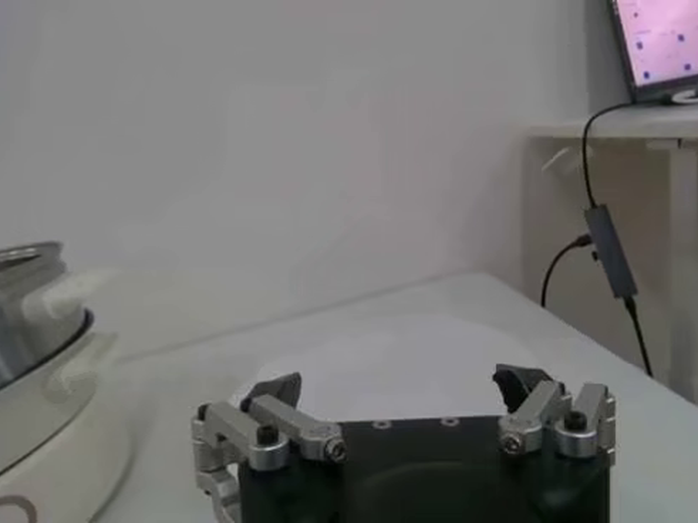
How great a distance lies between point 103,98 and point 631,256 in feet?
2.677

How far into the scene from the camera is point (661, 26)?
2.198 feet

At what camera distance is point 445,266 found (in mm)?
789

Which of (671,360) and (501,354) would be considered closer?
(501,354)

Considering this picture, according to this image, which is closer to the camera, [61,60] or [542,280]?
[61,60]

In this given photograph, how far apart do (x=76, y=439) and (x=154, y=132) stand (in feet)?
1.380

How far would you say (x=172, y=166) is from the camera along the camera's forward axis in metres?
0.678

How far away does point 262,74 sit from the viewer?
664 millimetres

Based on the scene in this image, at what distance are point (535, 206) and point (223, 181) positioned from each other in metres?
0.504

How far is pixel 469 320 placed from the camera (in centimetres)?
61.3

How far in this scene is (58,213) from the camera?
0.668m

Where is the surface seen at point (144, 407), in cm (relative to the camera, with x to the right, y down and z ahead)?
(-24.7, 17.6, 58.0)

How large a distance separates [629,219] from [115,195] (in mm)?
770

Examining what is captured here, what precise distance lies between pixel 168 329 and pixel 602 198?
27.71 inches

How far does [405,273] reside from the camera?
78.1cm

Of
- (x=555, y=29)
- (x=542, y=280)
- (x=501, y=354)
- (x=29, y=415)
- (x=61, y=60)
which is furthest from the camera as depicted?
(x=542, y=280)

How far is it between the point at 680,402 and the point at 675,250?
0.347m

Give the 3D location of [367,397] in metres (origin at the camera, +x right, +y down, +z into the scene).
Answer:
(0.019, 0.139, 0.480)

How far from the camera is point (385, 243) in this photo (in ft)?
2.497

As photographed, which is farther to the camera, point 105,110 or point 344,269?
point 344,269

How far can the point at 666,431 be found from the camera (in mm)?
347

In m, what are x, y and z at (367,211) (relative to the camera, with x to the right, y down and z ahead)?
(0.030, -0.079, 0.742)

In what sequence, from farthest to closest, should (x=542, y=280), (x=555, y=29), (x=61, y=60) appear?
(x=542, y=280) → (x=555, y=29) → (x=61, y=60)
